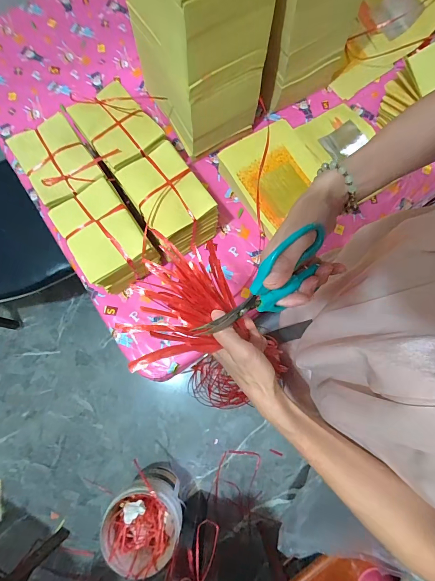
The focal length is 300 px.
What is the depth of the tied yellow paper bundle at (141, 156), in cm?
62.2
